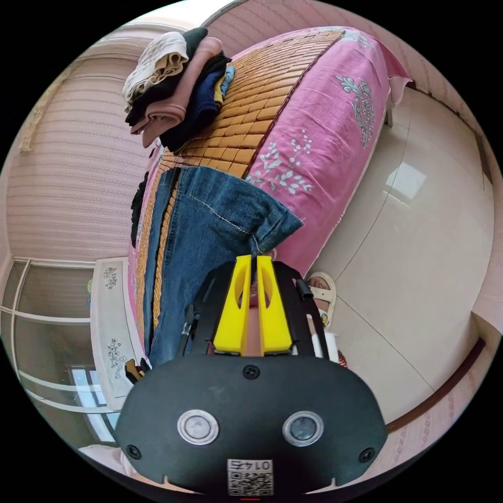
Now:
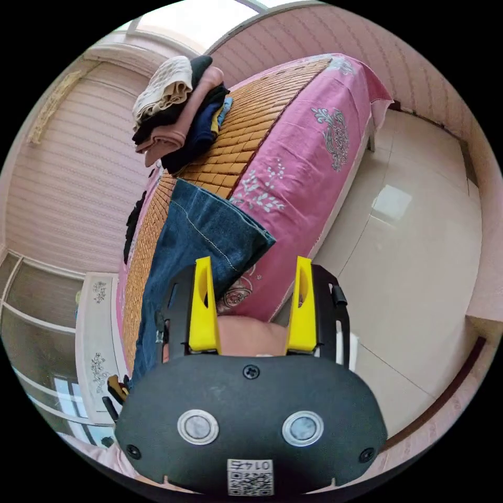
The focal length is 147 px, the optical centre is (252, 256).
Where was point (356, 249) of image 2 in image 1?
[373, 228]
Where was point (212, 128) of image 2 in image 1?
[215, 98]
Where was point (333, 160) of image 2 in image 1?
[362, 135]
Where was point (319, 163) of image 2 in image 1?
[349, 138]
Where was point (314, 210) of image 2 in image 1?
[342, 192]
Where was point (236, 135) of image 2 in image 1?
[245, 103]
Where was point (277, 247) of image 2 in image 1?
[300, 233]
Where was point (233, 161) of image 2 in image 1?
[246, 132]
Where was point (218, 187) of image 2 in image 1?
[230, 164]
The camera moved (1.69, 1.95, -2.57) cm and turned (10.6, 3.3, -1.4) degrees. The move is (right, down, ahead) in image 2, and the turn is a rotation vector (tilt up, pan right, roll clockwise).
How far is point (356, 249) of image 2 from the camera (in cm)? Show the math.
In image 1: (373, 228)
Lens distortion: too large to triangulate
Depth by eye ≈ 48.5 cm
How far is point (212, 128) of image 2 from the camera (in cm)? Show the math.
In image 1: (215, 98)
Lens distortion: too large to triangulate
Depth by eye ≈ 26.6 cm
